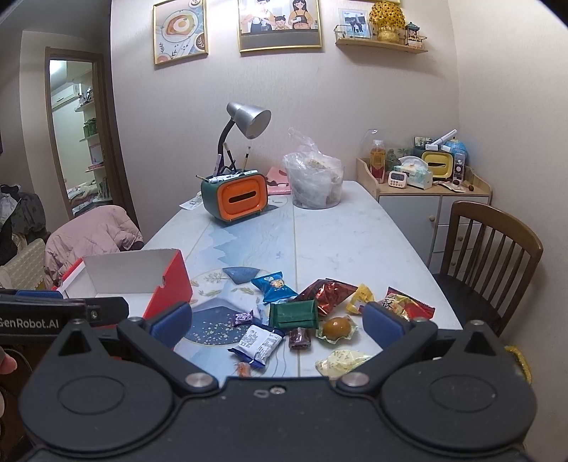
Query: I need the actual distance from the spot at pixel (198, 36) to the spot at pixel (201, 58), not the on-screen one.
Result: It's about 0.127 meters.
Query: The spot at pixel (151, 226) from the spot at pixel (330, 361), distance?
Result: Straight line: 1.416 meters.
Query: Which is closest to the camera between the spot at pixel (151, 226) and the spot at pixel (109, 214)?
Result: Looks like the spot at pixel (109, 214).
